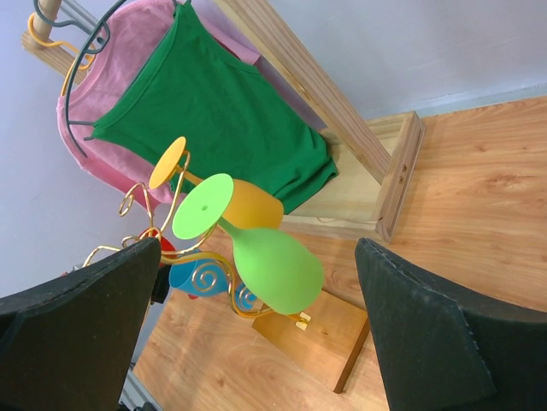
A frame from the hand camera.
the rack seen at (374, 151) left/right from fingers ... right by 17.2 centimetres
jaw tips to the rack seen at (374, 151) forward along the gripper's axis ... 32.5 centimetres
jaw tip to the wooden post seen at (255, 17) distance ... 31.9 centimetres
